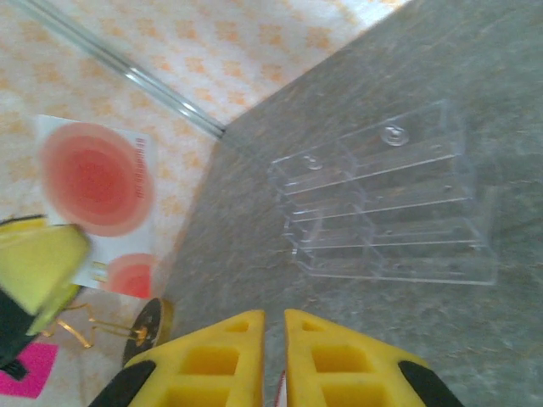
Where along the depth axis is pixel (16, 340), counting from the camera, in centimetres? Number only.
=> 15.5
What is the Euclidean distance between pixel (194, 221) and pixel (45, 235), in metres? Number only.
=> 0.613
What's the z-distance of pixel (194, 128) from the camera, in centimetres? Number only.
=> 92.8
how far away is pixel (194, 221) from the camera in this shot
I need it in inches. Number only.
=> 29.8
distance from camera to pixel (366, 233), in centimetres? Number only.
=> 32.3
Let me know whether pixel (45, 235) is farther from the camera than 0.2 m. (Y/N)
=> N
